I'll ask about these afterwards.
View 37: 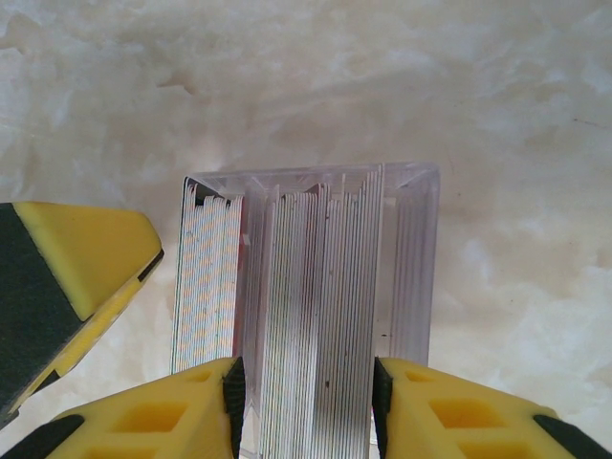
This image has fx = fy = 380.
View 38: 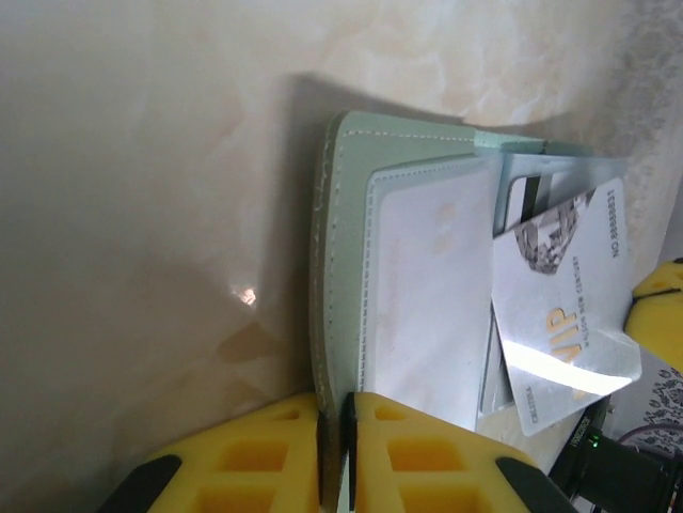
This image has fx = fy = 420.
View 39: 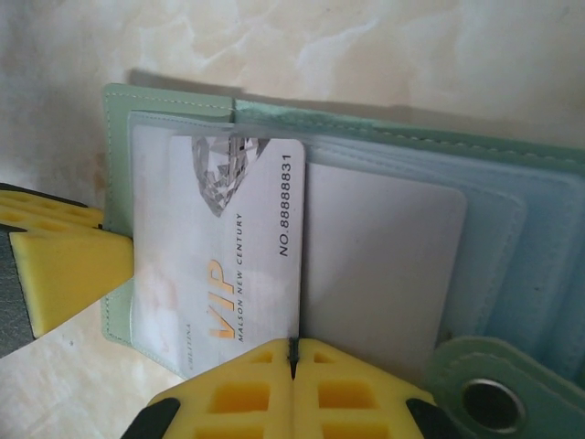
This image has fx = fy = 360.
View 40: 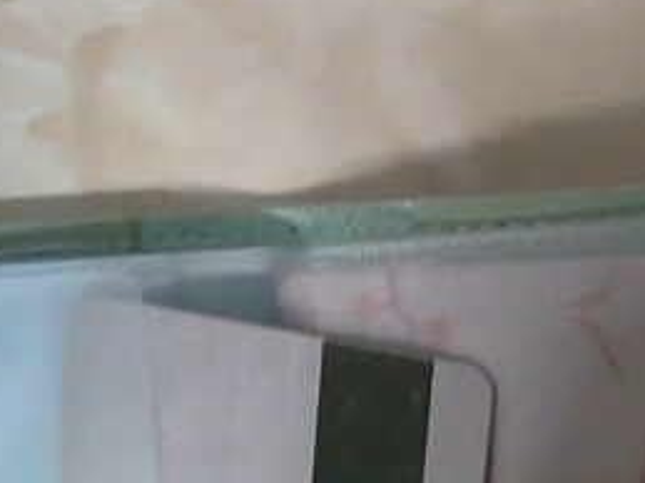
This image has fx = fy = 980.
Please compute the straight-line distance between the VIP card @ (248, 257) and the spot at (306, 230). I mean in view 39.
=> 1.9 cm.
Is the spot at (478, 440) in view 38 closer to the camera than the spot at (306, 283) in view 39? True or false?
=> True.
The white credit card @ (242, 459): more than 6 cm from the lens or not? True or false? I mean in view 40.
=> True.
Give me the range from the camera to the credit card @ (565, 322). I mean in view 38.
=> 14.2 cm.
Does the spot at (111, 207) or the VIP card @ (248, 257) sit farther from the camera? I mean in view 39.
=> The spot at (111, 207).
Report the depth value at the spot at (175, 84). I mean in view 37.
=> 21.6 cm.
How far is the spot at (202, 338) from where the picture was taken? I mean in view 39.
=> 11.8 cm.
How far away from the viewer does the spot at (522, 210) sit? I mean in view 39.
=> 6.7 cm.
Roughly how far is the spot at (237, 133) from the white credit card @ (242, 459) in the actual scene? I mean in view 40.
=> 4.0 cm.
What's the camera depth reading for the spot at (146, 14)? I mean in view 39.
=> 12.2 cm.
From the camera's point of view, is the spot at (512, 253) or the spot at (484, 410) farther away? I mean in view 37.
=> The spot at (512, 253).
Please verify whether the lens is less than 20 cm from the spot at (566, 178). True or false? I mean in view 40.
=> True.
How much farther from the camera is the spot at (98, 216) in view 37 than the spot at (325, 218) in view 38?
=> 3.7 cm.
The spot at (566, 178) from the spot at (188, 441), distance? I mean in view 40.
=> 5.9 cm.
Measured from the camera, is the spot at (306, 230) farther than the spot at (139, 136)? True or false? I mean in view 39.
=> False.
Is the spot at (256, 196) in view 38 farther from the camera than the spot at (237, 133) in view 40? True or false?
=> False.
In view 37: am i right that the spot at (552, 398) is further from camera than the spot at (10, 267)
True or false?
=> True.
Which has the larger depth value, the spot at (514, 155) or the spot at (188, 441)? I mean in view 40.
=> The spot at (188, 441).
